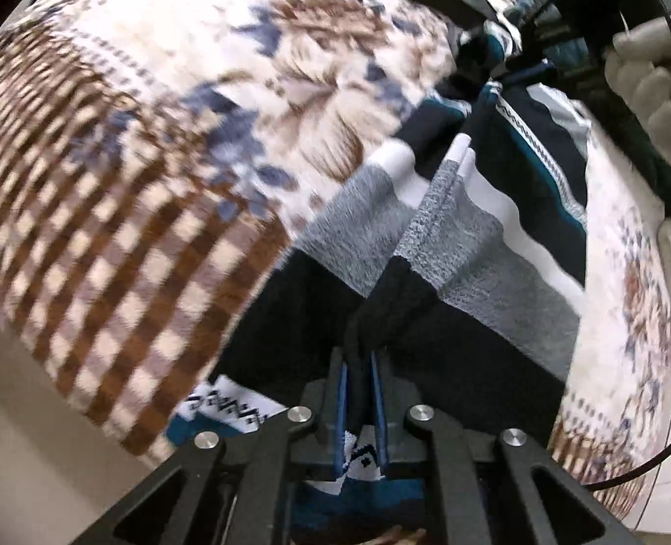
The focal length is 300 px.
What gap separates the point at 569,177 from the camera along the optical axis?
0.751 feet

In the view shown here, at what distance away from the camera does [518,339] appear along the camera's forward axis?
161 millimetres

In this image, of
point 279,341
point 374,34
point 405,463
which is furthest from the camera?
point 374,34

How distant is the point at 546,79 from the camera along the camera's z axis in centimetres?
18.5

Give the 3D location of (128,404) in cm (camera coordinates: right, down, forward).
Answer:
(-12.5, 7.8, 13.7)

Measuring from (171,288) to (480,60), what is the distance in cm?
34.0

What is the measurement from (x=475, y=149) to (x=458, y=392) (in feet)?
0.50

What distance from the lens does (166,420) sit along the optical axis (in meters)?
0.14

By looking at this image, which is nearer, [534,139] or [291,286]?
[291,286]

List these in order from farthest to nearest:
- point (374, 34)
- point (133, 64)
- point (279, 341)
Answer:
point (374, 34) > point (133, 64) > point (279, 341)

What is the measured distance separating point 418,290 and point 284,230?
0.09 meters

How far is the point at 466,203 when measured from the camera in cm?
16.7

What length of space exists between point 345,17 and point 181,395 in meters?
0.45

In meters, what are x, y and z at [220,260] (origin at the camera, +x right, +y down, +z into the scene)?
(-0.069, -0.007, 0.172)

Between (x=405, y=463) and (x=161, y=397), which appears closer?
(x=405, y=463)

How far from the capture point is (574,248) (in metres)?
0.21

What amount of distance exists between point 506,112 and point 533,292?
0.16 m

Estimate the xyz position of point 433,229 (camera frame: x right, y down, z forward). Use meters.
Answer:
(0.051, -0.022, 0.150)

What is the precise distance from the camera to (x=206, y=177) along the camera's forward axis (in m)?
0.18

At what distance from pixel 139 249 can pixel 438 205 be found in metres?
0.18

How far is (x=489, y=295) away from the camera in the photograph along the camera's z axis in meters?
0.16

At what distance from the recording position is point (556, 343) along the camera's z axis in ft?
0.56

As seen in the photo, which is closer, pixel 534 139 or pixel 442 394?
pixel 442 394
